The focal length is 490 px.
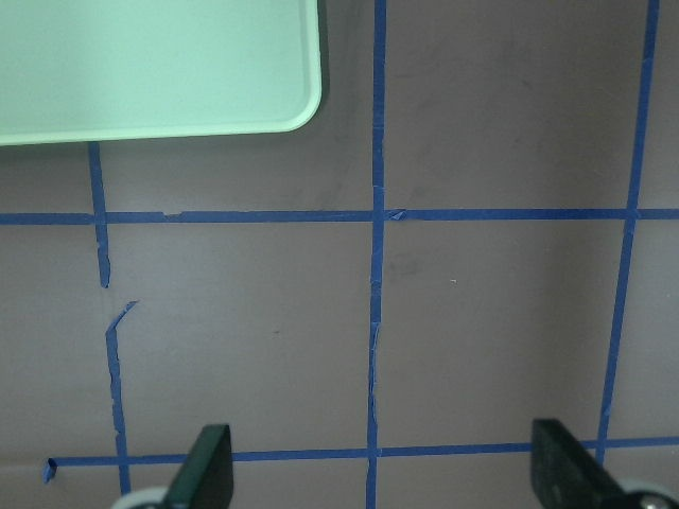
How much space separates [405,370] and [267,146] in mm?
245

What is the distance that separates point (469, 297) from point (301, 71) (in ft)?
0.825

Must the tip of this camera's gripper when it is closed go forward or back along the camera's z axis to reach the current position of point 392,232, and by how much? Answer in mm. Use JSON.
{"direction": "forward", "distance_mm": 285}

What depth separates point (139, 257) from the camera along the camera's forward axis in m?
0.435

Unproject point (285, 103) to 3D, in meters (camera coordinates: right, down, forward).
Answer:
(-0.046, -0.129, 0.414)

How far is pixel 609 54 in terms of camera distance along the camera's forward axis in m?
0.423

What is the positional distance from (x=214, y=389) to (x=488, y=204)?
12.09 inches

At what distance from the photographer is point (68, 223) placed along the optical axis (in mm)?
425

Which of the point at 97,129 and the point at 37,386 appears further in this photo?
the point at 37,386

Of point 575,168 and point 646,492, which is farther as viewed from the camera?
point 575,168

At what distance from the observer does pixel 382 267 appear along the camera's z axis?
452mm

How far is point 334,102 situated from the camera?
1.372 feet

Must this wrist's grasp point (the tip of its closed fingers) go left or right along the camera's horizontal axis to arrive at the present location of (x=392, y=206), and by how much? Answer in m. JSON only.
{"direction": "right", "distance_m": 0.033}

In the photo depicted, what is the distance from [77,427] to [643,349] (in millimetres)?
553

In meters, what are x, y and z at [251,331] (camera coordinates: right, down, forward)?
(-0.082, 0.070, 0.456)

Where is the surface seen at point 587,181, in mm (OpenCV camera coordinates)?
(223, -68, 446)

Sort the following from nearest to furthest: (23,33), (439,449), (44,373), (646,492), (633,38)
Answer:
(646,492)
(23,33)
(633,38)
(44,373)
(439,449)

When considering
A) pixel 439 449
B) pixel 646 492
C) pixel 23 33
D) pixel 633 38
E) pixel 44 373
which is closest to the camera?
pixel 646 492

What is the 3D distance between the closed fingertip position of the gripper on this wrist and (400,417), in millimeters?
342

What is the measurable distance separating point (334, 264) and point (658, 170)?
1.009 feet

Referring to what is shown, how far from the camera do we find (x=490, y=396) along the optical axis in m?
0.486

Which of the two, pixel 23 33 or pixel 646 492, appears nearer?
pixel 646 492

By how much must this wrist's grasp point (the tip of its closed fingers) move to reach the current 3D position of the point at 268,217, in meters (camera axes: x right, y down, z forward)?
(-0.076, -0.092, 0.275)

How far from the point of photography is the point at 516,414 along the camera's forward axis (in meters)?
0.492

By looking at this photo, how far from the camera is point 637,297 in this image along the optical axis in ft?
1.552

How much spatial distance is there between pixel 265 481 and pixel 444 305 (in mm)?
249

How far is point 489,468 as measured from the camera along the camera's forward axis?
19.78 inches
